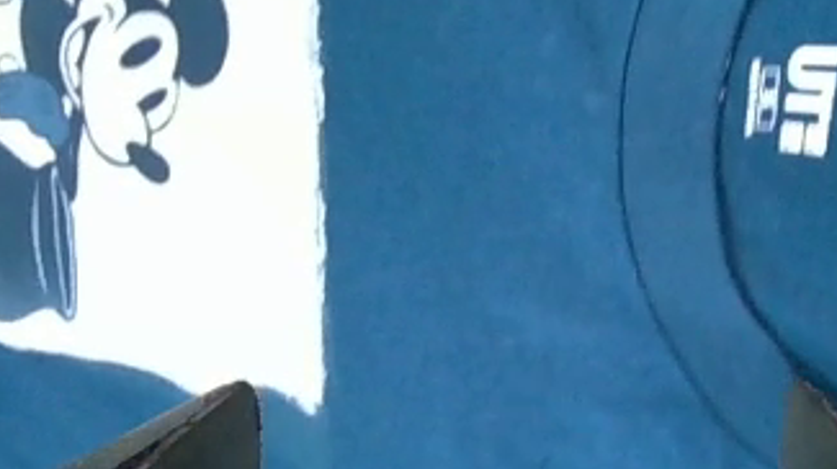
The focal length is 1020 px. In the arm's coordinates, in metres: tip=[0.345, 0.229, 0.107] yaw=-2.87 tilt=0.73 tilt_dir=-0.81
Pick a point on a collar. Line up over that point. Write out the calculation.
Collar: pixel (676, 161)
Spot straight below the gripper: (685, 276)
Offset right in the picture ≈ -0.002 m
Offset up in the picture ≈ 0.026 m
Picture right, in the arm's axes = (cos(yaw), sin(yaw)) = (cos(-2.87), sin(-2.87)) = (-0.963, -0.268)
Picture up, in the arm's axes = (-sin(yaw), cos(yaw)) = (0.268, -0.963)
Move = offset right × picture right + offset up × picture up = -0.002 × (-0.963, -0.268) + 0.026 × (0.268, -0.963) = (0.009, -0.025) m
Goal = tip + move = (0.345, 0.229) + (0.009, -0.025) = (0.354, 0.204) m
Length of the move = √(0.009² + (-0.025)²) = 0.027 m
Lined up before moving (within 0.02 m)? 0.027 ≥ 0.02, so no
